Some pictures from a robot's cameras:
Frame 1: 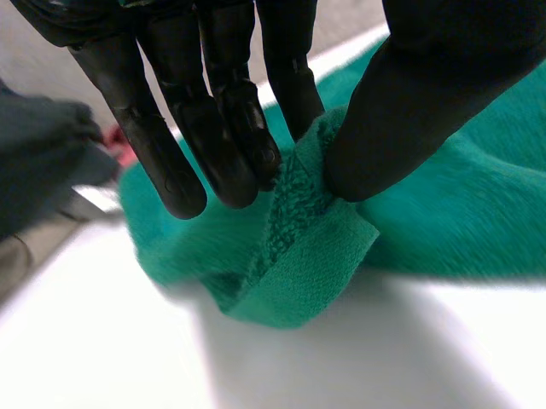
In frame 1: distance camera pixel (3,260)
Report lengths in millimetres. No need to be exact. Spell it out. two hundred eighty-seven millimetres
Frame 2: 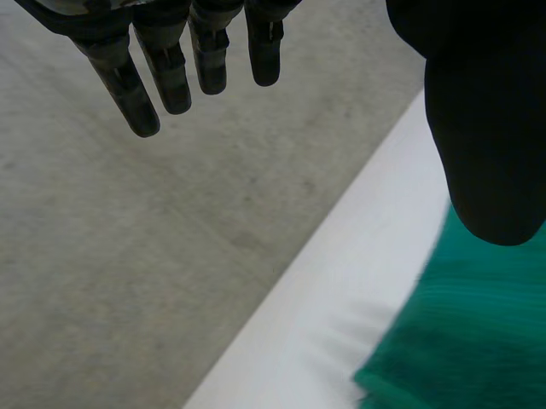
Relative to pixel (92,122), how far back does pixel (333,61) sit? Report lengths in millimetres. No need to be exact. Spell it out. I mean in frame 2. one hundred eighty-two millimetres
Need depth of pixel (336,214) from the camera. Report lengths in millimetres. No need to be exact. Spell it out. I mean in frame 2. six hundred sixty-six millimetres
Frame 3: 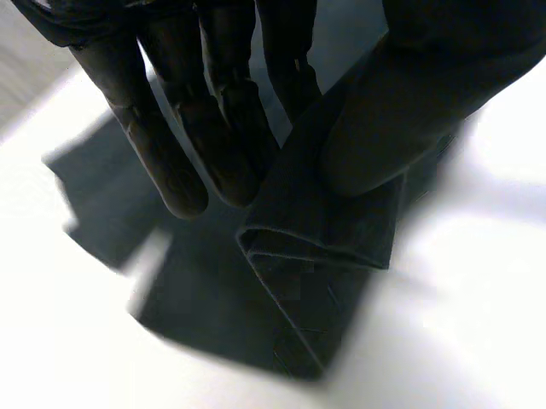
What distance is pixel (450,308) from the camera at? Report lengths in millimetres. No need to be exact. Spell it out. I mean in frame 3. one hundred eighty-five millimetres
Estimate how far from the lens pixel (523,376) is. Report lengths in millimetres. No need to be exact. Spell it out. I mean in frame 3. one hundred sixty-three millimetres
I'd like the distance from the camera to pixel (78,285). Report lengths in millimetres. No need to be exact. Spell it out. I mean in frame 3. two hundred fifty millimetres
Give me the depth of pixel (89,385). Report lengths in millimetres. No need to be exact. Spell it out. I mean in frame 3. two hundred two millimetres
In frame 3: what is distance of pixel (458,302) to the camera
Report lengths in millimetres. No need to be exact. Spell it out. one hundred eighty-six millimetres
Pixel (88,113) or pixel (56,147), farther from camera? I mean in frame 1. pixel (88,113)
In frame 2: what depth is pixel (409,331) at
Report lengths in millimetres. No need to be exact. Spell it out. two hundred sixty-seven millimetres
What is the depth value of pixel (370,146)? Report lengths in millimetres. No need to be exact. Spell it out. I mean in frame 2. seven hundred eighty-one millimetres
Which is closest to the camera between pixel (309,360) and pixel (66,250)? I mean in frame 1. pixel (309,360)
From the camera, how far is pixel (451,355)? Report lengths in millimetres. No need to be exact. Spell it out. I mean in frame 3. one hundred seventy-two millimetres
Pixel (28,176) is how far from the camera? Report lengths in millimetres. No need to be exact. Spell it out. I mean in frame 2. five hundred fifty-eight millimetres
